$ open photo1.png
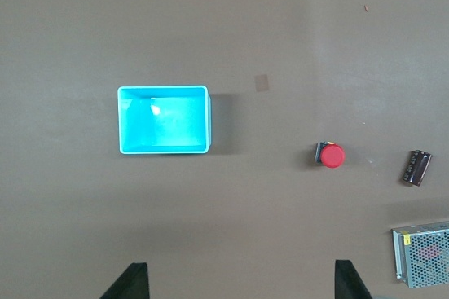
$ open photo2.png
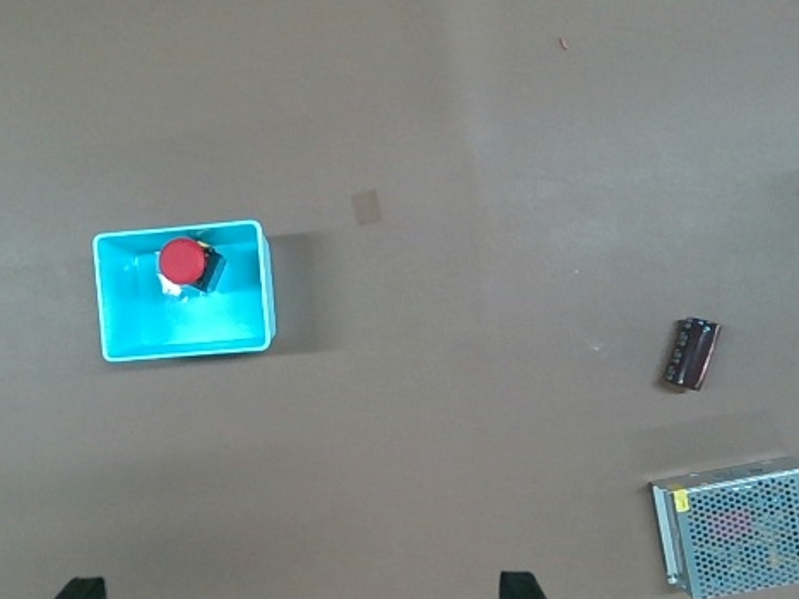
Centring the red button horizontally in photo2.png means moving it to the right.
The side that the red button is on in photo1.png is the right.
